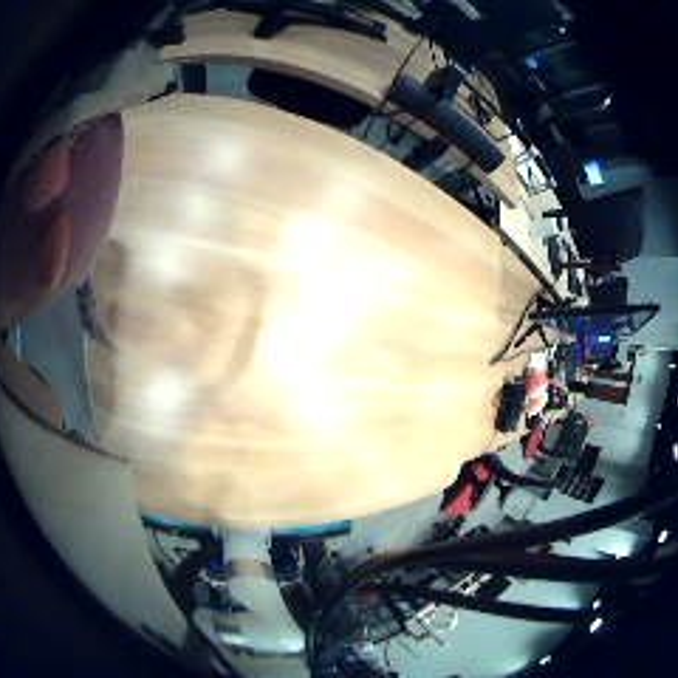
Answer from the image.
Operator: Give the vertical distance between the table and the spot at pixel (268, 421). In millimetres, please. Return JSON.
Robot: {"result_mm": 0}
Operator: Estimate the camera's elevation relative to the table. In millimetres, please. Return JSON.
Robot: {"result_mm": 304}
